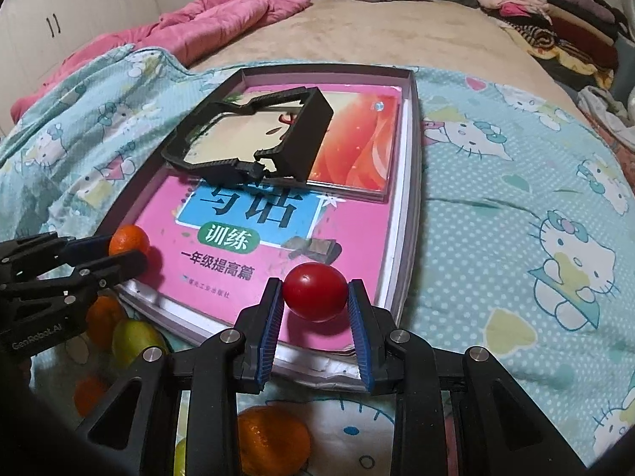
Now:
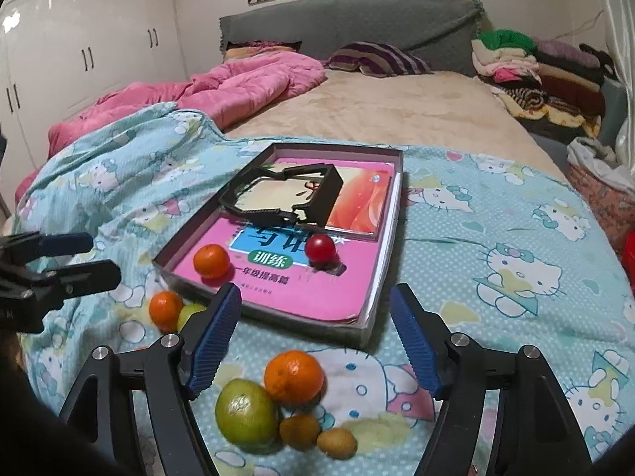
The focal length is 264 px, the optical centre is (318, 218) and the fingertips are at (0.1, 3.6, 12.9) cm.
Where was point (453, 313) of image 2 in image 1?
[504, 329]
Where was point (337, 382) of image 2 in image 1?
[331, 450]
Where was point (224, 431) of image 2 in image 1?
out of view
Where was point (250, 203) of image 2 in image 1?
[205, 151]
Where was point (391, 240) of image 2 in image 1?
[411, 198]
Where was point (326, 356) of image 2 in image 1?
[314, 412]
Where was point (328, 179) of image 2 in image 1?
[309, 108]
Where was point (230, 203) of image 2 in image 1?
[176, 155]
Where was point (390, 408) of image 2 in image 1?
out of view
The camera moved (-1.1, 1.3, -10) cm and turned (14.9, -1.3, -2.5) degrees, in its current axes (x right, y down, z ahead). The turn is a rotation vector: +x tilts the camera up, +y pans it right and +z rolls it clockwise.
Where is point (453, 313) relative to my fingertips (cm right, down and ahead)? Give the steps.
Same point in image 1: (504, 329)
Lens distortion: too large to triangulate
Depth ≈ 18.4 cm
Right of the camera ≈ 11.0 cm
Down from the camera ≈ 7.7 cm
From the fingertips = (right, down, depth) − fingertips = (11.0, 7.7, 18.4) − (0.1, 3.6, 12.9) = (10.9, 4.1, 5.5) cm
Between the fingers? no
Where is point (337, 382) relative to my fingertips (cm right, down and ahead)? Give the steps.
Same point in image 1: (331, 450)
Lens distortion: too large to triangulate
Depth ≈ 15.8 cm
Right of the camera ≈ 1.3 cm
Down from the camera ≈ 11.4 cm
From the fingertips = (right, down, depth) − fingertips = (1.3, 11.4, 15.8) − (0.1, 3.6, 12.9) = (1.2, 7.8, 2.9) cm
Between the fingers? no
